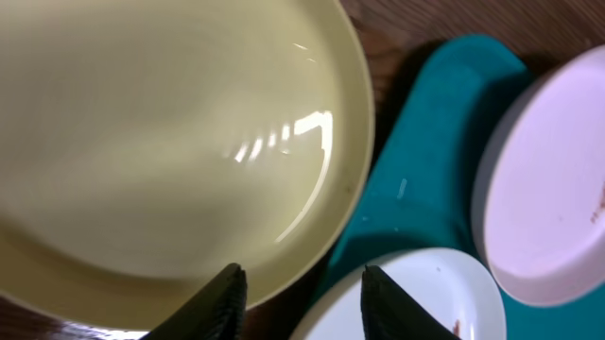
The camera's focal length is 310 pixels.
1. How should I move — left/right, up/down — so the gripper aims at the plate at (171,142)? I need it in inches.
left: 2.5 inches; up: 0.8 inches
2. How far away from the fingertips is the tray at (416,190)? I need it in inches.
5.2 inches
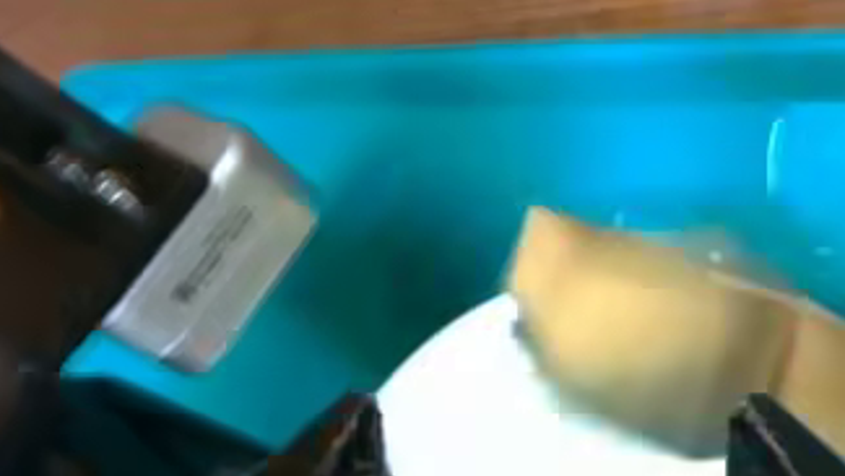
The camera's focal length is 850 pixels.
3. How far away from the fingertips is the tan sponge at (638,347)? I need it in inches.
3.4 inches
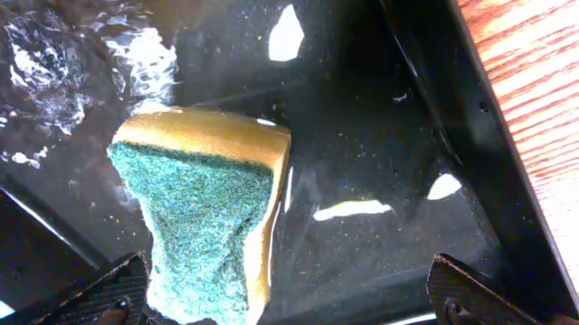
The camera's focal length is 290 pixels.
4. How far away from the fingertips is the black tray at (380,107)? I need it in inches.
2.5 inches
